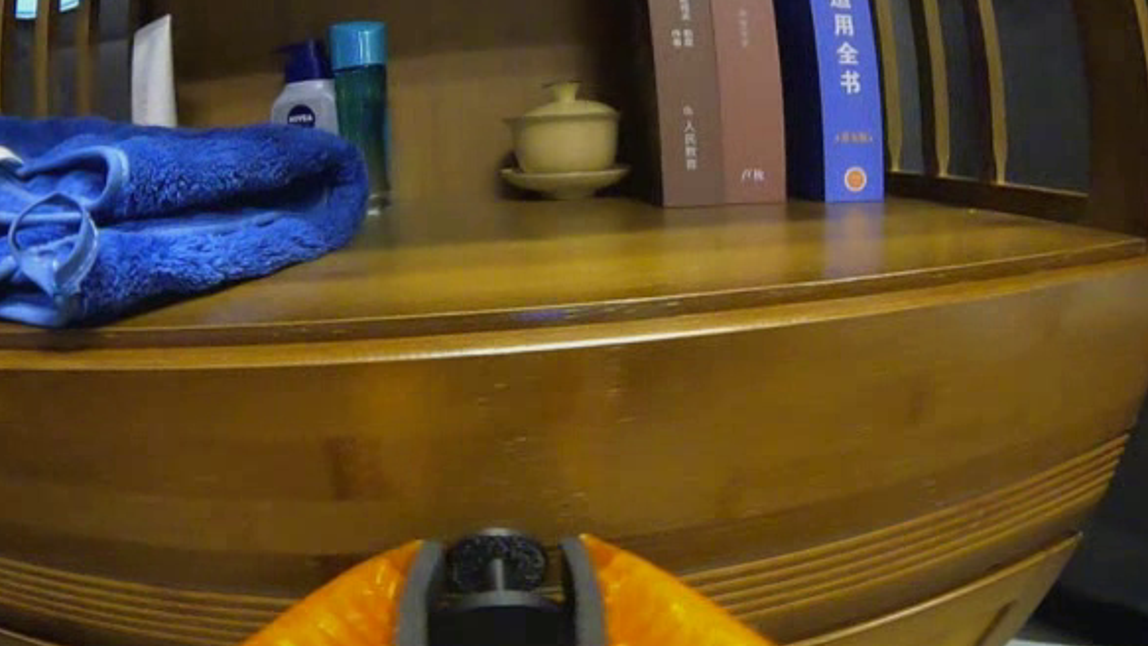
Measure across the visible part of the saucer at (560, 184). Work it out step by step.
Actual span ≈ 7.2 cm
Opposite edges: (507, 182), (619, 180)
Apparent span = √((619 − 507)² + (182 − 180)²) = 112 px
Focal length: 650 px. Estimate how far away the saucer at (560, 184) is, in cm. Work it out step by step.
Depth = focal length × actual span ÷ apparent span = 650 × 7.2 ÷ 112 = 41.8 cm
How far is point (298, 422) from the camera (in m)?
0.137
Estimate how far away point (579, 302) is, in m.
0.156
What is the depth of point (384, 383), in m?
0.136
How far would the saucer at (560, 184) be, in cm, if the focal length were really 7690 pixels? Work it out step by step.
Depth = focal length × actual span ÷ apparent span = 7690 × 7.2 ÷ 112 = 494.4 cm
